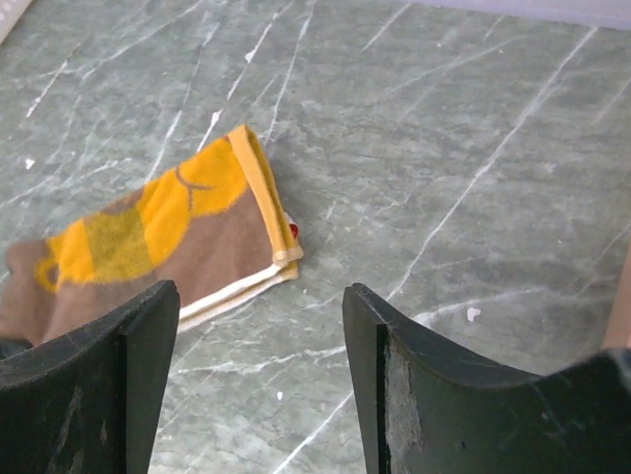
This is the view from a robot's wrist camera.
1. Tell me which of the spot at pixel (x=551, y=367) and the spot at pixel (x=410, y=37) sits nearer to the lens.
spot at pixel (x=551, y=367)
2. The spot at pixel (x=376, y=110) — depth (inches)? Leave out the unit.
15.0
3. The spot at pixel (x=190, y=190) or the spot at pixel (x=73, y=173): which one is nearer the camera?
spot at pixel (x=190, y=190)
4. Say the depth of the spot at pixel (x=524, y=322). (in inches) Leave out the unit.
11.8
5. How far from the camera would you say the spot at pixel (x=253, y=149) is (inches)? Leave out the unit.
13.5
6. what's the real distance the spot at pixel (x=551, y=367) to the spot at pixel (x=253, y=149)
(in inches) Leave out the unit.
9.8
